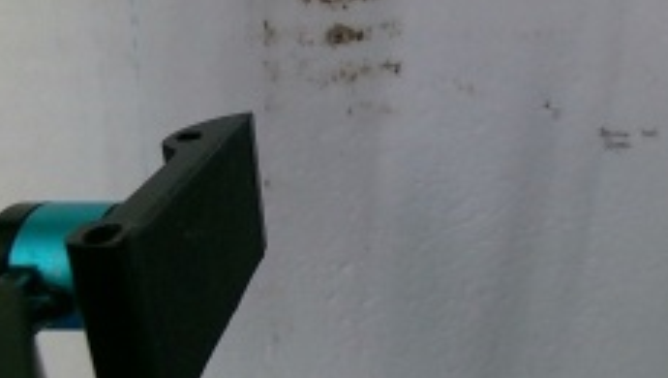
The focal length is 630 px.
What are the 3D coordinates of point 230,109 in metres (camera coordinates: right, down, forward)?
(-0.028, -0.023, 0.187)

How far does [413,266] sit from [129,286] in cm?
12.4

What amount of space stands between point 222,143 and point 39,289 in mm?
29

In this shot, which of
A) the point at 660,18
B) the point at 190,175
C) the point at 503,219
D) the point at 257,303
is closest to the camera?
the point at 190,175

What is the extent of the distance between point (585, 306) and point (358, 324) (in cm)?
6.9

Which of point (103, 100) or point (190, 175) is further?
point (103, 100)

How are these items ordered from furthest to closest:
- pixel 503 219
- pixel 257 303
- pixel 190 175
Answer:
pixel 257 303
pixel 503 219
pixel 190 175

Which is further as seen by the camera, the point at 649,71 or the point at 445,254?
the point at 445,254

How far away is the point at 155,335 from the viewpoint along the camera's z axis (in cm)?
7.8

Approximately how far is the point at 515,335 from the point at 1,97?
0.168 meters

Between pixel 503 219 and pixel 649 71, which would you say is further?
pixel 503 219

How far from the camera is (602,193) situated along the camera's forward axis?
0.170 metres

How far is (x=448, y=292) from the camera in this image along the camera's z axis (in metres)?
0.189

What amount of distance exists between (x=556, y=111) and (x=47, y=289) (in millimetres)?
129

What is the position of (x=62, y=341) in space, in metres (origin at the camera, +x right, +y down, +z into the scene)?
(-0.085, 0.048, 0.224)

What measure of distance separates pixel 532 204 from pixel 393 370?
0.069 meters

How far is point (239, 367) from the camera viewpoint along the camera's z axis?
0.213m

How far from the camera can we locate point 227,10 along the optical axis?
7.01 inches

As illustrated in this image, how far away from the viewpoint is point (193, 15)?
181 mm

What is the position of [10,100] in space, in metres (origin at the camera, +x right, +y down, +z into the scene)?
(-0.093, -0.027, 0.202)

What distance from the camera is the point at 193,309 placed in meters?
0.087

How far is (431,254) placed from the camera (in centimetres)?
18.7

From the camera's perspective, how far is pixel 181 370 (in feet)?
0.276
